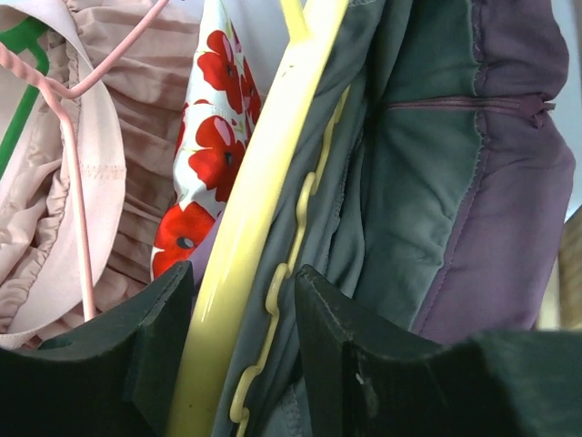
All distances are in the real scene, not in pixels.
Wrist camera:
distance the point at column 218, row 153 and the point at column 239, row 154 2.1 centimetres
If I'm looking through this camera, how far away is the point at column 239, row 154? 28.4 centimetres
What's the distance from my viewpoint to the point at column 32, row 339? 18.6 centimetres
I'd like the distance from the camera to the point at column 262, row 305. 13.4 centimetres
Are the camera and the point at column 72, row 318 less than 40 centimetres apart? yes
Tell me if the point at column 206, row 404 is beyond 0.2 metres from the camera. no
